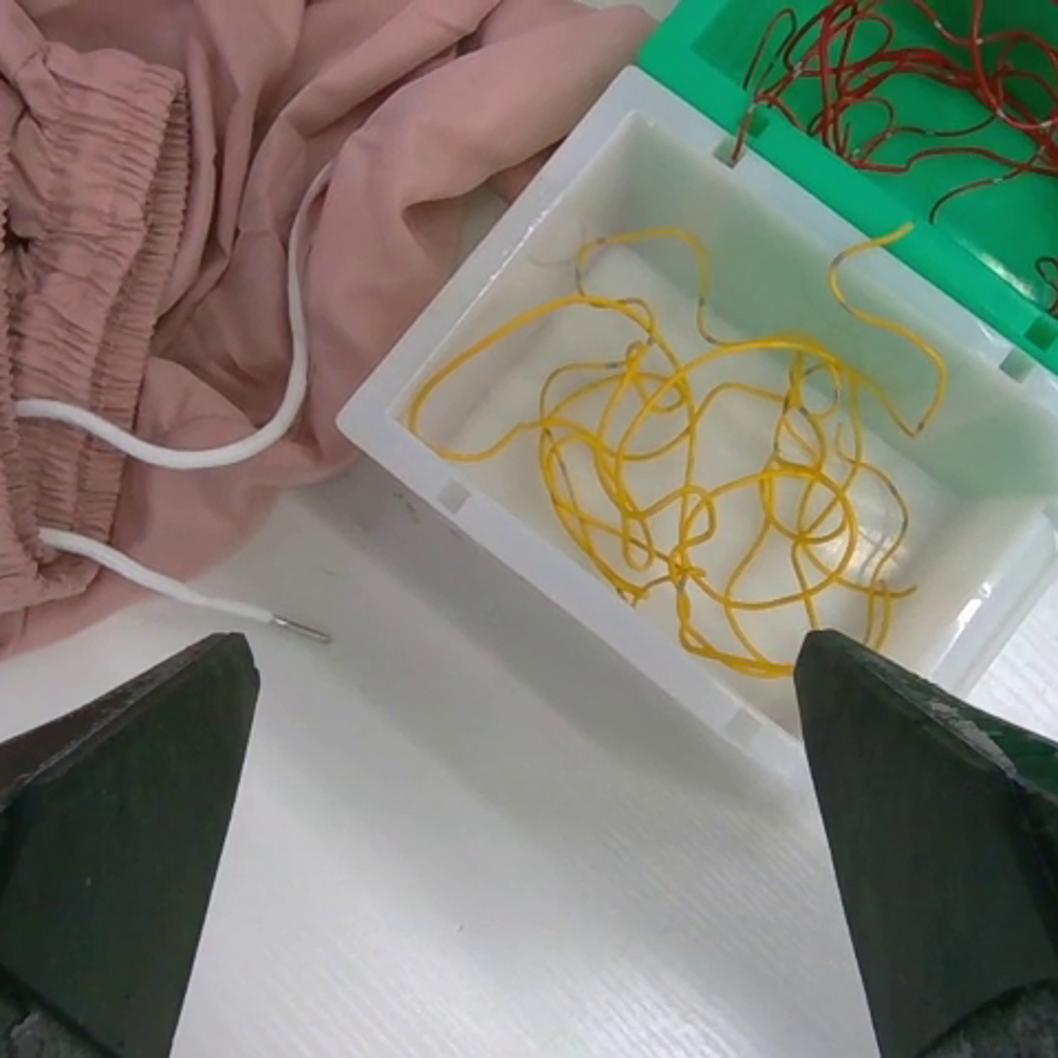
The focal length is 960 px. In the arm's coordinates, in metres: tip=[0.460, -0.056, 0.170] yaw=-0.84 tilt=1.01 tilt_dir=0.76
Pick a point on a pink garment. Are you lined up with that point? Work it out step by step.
Pink garment: pixel (9, 170)
Where the gripper would land if lowered vertically: (554, 651)
Error right in the picture ≈ -0.137 m
Error up in the picture ≈ 0.124 m
Picture right, in the arm's axes = (cos(yaw), sin(yaw)) = (cos(-0.84), sin(-0.84)) = (0.667, -0.745)
Picture up, in the arm's axes = (-sin(yaw), cos(yaw)) = (0.745, 0.667)
Move = error right · picture right + error up · picture up = -0.137 · (0.667, -0.745) + 0.124 · (0.745, 0.667) = (0.001, 0.185) m
Target = tip + move = (0.460, -0.056) + (0.001, 0.185) = (0.461, 0.129) m
Length of the move = √(0.001² + 0.185²) = 0.185 m
Lined up (within 0.02 m)? 0.185 ≥ 0.02, so no
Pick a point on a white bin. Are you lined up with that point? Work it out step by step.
White bin: pixel (990, 472)
Where the gripper would land if lowered vertically: (554, 651)
Error right in the picture ≈ 0.128 m
Error up in the picture ≈ 0.049 m
Picture right, in the arm's axes = (cos(yaw), sin(yaw)) = (cos(-0.84), sin(-0.84)) = (0.667, -0.745)
Picture up, in the arm's axes = (-sin(yaw), cos(yaw)) = (0.745, 0.667)
Move = error right · picture right + error up · picture up = 0.128 · (0.667, -0.745) + 0.049 · (0.745, 0.667) = (0.122, -0.063) m
Target = tip + move = (0.460, -0.056) + (0.122, -0.063) = (0.582, -0.119) m
Length of the move = √(0.122² + (-0.063)²) = 0.137 m
Lined up (within 0.02 m)? 0.137 ≥ 0.02, so no
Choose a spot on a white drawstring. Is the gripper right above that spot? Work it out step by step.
White drawstring: pixel (36, 408)
Where the gripper would land if lowered vertically: (554, 651)
Error right in the picture ≈ -0.138 m
Error up in the picture ≈ 0.066 m
Picture right, in the arm's axes = (cos(yaw), sin(yaw)) = (cos(-0.84), sin(-0.84)) = (0.667, -0.745)
Picture up, in the arm's axes = (-sin(yaw), cos(yaw)) = (0.745, 0.667)
Move = error right · picture right + error up · picture up = -0.138 · (0.667, -0.745) + 0.066 · (0.745, 0.667) = (-0.043, 0.147) m
Target = tip + move = (0.460, -0.056) + (-0.043, 0.147) = (0.417, 0.091) m
Length of the move = √((-0.043)² + 0.147²) = 0.153 m
Lined up (within 0.02 m)? 0.153 ≥ 0.02, so no
